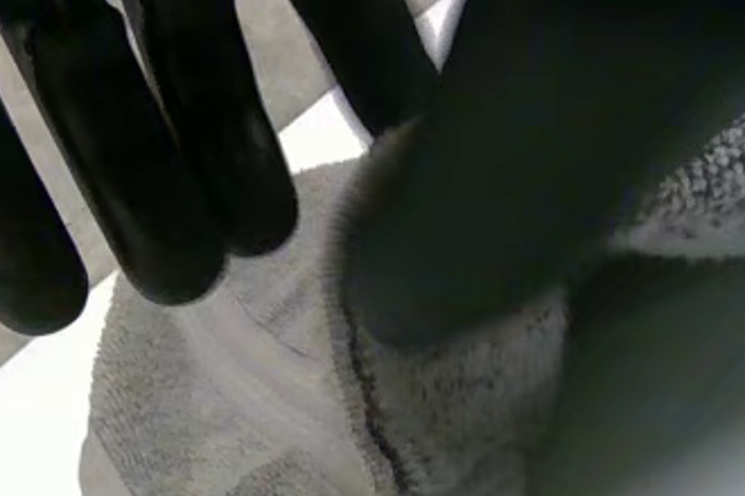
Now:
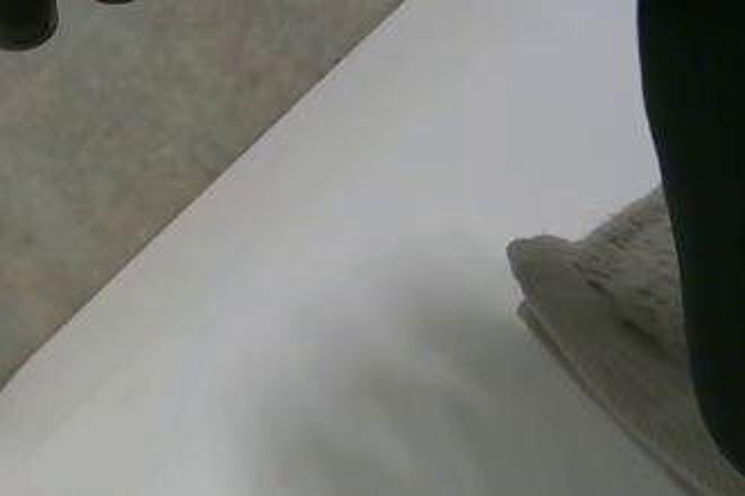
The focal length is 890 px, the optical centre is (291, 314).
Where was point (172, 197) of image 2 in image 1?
out of view
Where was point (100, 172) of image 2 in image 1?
out of view
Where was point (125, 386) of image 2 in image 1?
out of view
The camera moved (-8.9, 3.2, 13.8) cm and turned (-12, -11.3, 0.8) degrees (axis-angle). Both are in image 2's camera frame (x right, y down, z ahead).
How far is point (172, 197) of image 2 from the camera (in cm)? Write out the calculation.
In image 1: out of view, so can't triangulate
Depth by eye ≈ 57.2 cm
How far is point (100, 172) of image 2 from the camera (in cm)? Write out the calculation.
In image 1: out of view, so can't triangulate
Depth by eye ≈ 55.9 cm
